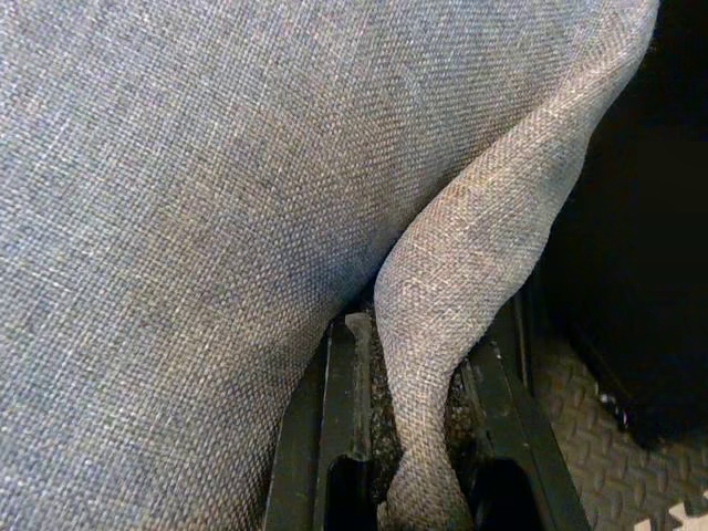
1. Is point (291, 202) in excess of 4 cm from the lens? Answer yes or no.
yes
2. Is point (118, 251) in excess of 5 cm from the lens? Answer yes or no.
yes
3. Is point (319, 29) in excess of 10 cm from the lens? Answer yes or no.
no
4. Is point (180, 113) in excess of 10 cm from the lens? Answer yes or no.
no
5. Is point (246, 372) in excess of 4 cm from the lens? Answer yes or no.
yes
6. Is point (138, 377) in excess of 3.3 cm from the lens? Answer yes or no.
yes
